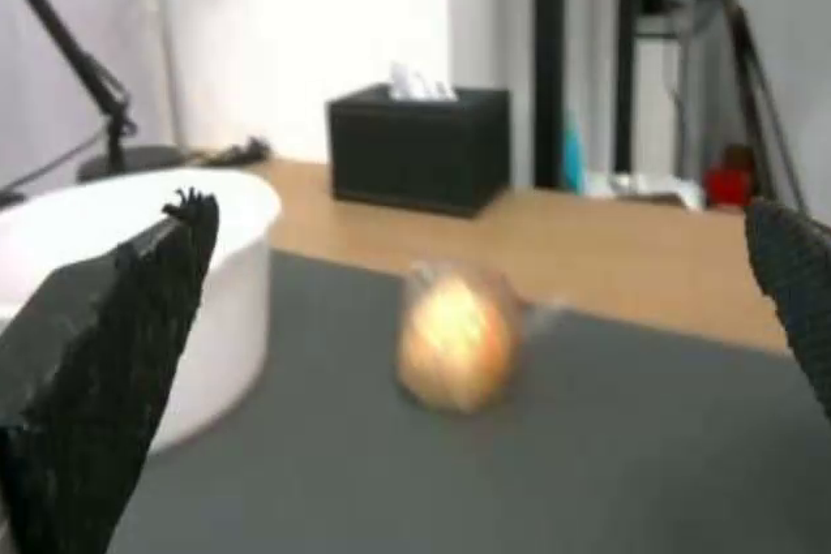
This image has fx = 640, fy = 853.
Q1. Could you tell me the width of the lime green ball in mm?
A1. not found

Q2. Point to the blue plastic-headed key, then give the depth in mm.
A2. not in the image

